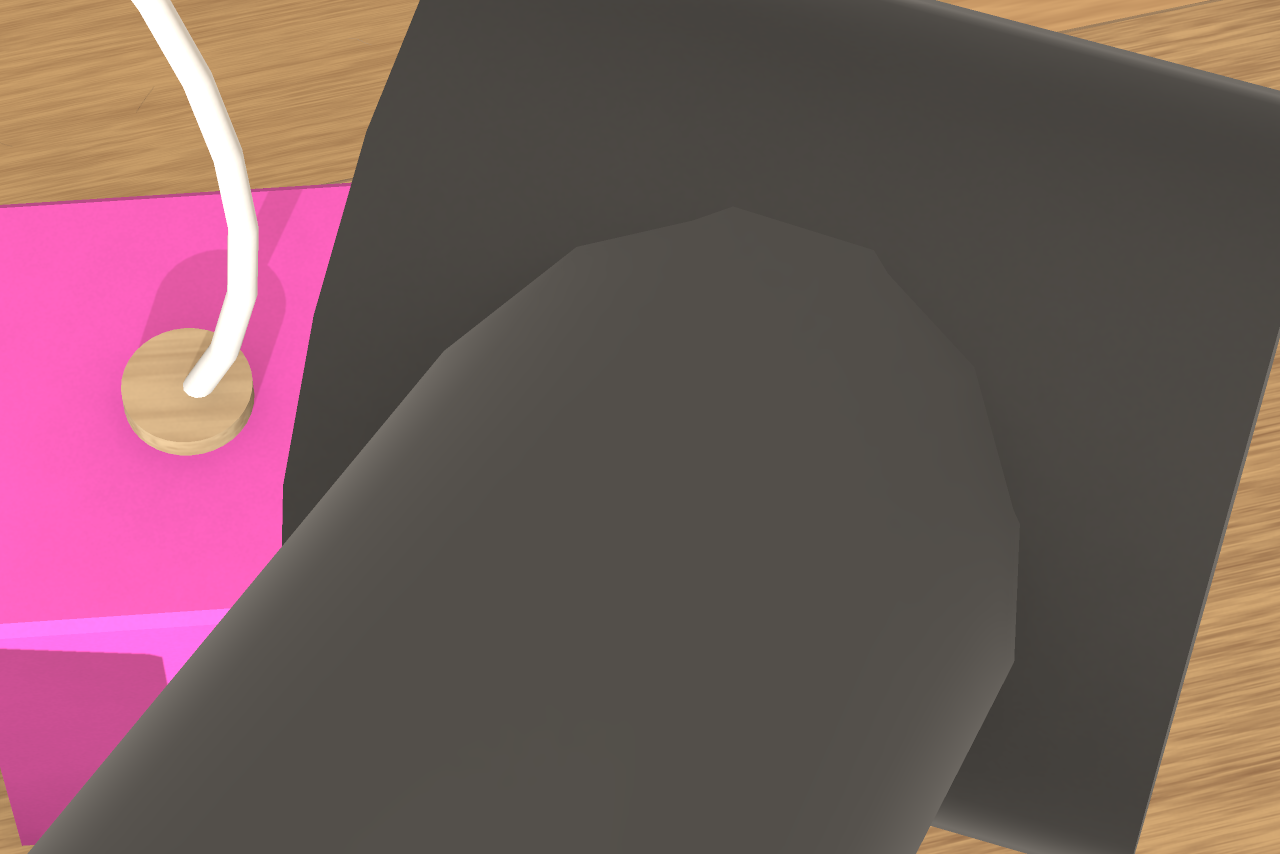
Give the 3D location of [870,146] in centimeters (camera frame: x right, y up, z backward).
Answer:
(2.3, 2.8, -44.6)

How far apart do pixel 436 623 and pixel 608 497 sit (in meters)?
0.028

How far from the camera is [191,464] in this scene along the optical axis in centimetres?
80.0

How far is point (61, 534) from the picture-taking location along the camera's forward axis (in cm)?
79.3

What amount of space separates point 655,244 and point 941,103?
0.035m

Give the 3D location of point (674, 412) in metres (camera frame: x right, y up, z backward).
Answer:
(0.003, 0.001, -0.407)

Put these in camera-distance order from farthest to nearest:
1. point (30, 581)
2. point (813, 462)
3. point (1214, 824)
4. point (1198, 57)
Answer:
point (1198, 57), point (1214, 824), point (30, 581), point (813, 462)

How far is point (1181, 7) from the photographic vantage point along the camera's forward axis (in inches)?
38.04

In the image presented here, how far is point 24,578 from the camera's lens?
78.8 centimetres

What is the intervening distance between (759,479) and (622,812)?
0.052 m

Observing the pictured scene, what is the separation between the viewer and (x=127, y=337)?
813 mm

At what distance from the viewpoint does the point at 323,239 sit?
0.824 m

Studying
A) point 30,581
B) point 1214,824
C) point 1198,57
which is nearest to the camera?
point 30,581

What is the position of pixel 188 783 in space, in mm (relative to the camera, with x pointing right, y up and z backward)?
(-36, -29, -354)

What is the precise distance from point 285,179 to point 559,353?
1.087m

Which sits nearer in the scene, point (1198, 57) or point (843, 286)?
point (843, 286)

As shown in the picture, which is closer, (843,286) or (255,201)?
(843,286)

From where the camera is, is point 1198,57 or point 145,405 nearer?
point 145,405

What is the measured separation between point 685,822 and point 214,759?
0.039 m

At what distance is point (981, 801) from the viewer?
0.457m

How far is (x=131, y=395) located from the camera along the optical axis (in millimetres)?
801

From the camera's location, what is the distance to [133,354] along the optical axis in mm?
805

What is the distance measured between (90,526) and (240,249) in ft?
0.215
